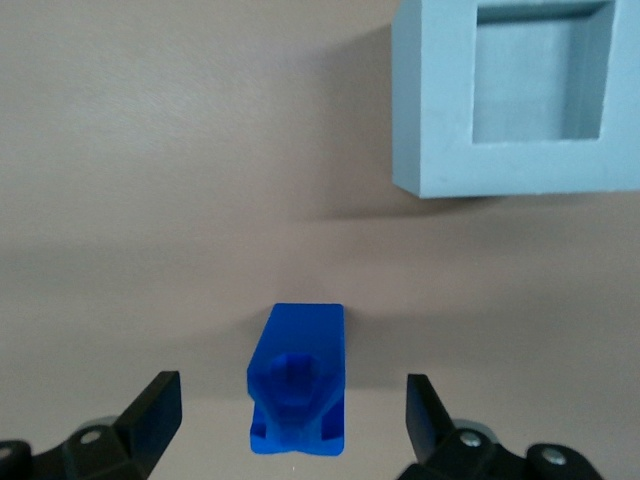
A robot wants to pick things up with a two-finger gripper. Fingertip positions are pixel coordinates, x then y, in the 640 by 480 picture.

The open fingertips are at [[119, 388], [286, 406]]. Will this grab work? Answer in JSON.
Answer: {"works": false, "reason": "finger_hits_object"}

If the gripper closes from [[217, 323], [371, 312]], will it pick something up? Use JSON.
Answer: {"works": false, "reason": "misses"}

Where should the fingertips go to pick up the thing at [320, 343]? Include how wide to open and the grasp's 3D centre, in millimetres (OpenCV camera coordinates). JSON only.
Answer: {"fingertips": [[231, 383], [364, 392]], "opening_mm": 67, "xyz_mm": [-13, 74, 194]}

